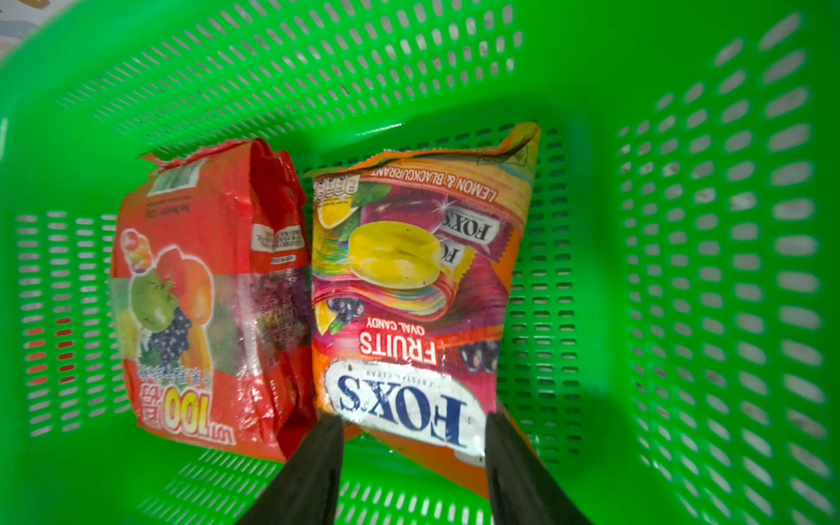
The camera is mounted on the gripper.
<question>Would shoving the red bag at pixel (200, 291) rightward bring it closer to the middle of the picture?</question>
<answer>Yes</answer>
<question>If x were measured rightward from the left edge, which of the red bag at pixel (200, 291) and the image centre would have the higher x, the object or the centre?</question>
<answer>The centre</answer>
